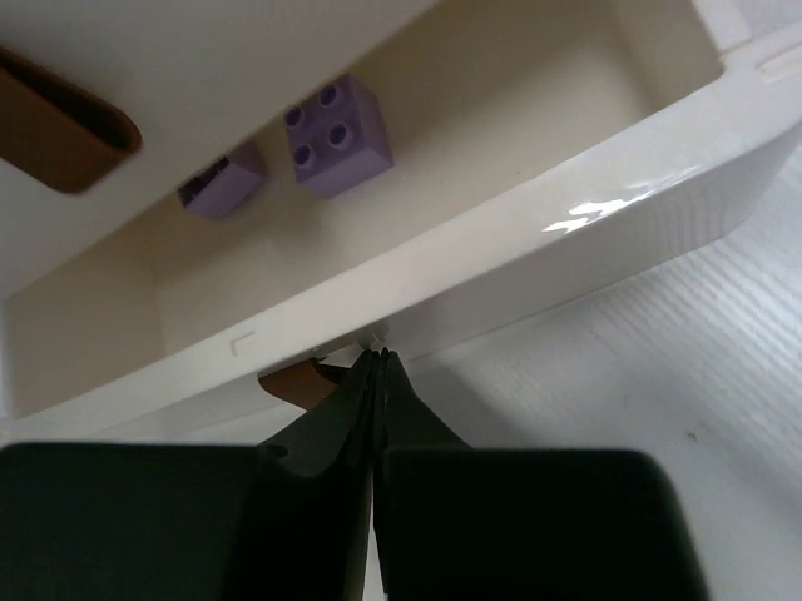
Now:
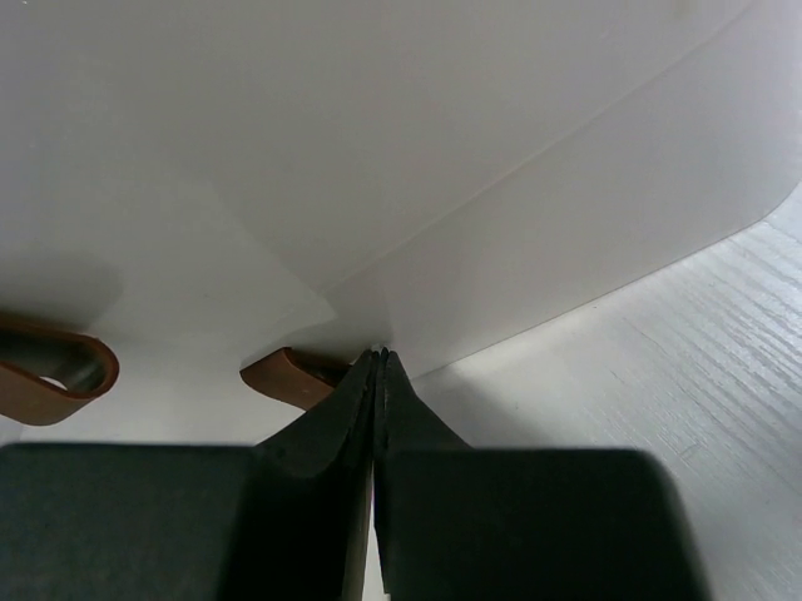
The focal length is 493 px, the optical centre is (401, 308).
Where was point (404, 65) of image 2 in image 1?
out of view
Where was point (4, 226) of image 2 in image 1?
out of view
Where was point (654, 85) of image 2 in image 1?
out of view
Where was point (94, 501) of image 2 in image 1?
on the gripper
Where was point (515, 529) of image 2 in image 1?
on the gripper
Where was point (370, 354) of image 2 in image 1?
on the gripper
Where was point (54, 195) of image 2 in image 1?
out of view
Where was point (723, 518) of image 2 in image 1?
[610, 288]
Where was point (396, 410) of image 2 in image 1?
on the gripper
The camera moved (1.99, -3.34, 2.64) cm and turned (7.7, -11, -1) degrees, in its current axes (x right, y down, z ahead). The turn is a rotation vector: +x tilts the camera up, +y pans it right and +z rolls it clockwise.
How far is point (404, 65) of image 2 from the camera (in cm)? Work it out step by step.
Match in image 1: out of view, so can't triangulate
Depth by eye ≈ 6.5 cm
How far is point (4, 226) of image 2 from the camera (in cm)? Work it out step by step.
Match in image 1: out of view, so can't triangulate
Depth by eye ≈ 7.1 cm
